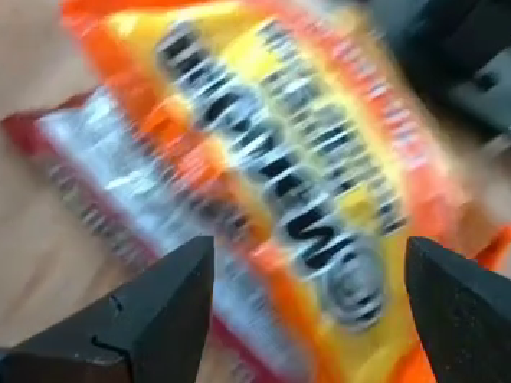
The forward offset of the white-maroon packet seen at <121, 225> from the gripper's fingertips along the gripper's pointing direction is four centimetres.
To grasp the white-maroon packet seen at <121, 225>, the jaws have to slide left.
